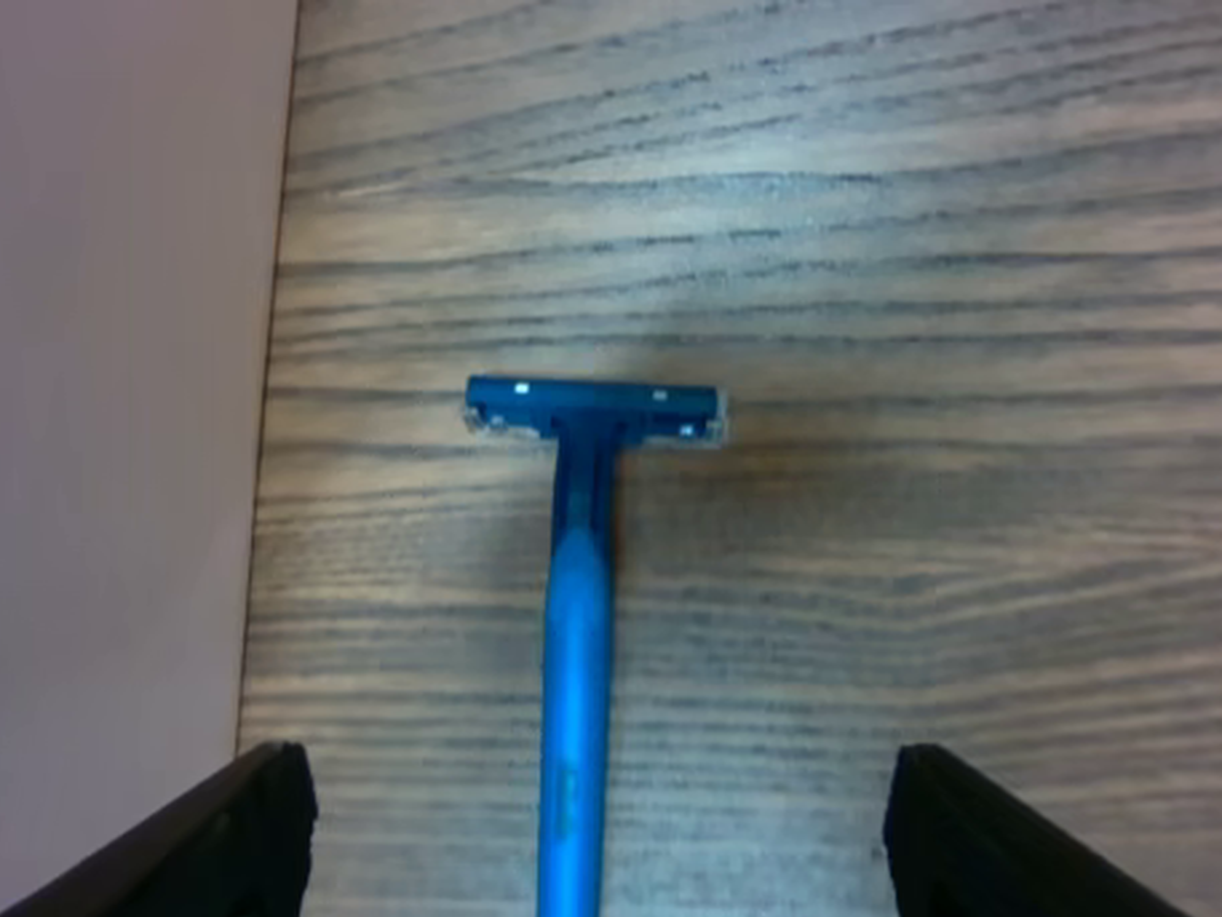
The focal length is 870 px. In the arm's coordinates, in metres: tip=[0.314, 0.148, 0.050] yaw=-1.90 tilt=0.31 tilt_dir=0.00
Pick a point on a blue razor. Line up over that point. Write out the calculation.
Blue razor: pixel (597, 415)
Spot straight below the gripper: (622, 631)
Gap right in the image ≈ -0.004 m
Gap up in the image ≈ 0.038 m
Image right, in the arm's axes = (cos(yaw), sin(yaw)) = (cos(-1.90), sin(-1.90)) = (-0.323, -0.946)
Image up, in the arm's axes = (-sin(yaw), cos(yaw)) = (0.946, -0.323)
Move = gap right · image right + gap up · image up = -0.004 · (-0.323, -0.946) + 0.038 · (0.946, -0.323) = (0.037, -0.008) m
Target = tip + move = (0.314, 0.148) + (0.037, -0.008) = (0.351, 0.140) m
Distance to move = √(0.037² + (-0.008)²) = 0.038 m
Lined up before moving (within 0.02 m)? 0.038 ≥ 0.02, so no
